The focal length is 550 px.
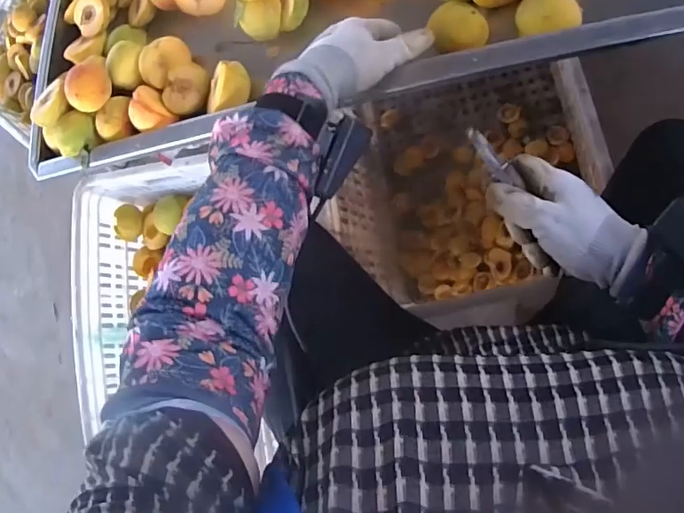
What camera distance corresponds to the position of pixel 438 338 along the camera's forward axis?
50.9 centimetres

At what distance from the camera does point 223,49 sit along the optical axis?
0.608 meters

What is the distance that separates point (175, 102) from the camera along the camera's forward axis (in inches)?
22.80

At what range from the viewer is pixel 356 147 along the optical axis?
45.1cm

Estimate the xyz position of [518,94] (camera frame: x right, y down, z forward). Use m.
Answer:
(0.287, -0.260, 0.832)

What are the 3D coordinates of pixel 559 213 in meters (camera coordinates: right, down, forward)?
(0.157, -0.027, 0.373)

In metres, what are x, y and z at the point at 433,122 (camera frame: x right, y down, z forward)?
(0.152, -0.225, 0.891)

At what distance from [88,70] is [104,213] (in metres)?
0.386

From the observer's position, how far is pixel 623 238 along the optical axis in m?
0.363

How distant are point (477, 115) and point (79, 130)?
24.19 inches

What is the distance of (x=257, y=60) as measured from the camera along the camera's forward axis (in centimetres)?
60.0

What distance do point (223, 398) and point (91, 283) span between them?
2.166 ft

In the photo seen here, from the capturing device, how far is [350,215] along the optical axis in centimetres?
75.2

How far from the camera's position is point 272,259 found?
37.9 cm

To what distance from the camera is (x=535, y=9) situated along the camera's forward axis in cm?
43.7
